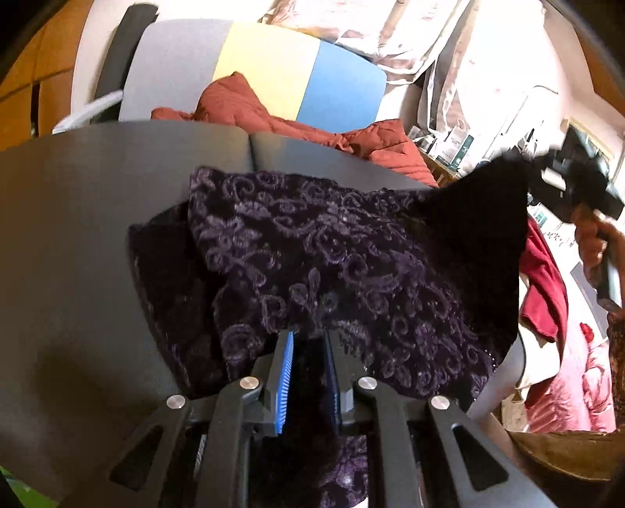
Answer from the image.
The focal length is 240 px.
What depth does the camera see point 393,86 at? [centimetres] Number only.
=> 103.7
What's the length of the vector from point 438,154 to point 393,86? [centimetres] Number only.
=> 51.0
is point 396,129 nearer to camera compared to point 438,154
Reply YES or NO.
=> YES.
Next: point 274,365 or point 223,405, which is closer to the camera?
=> point 223,405
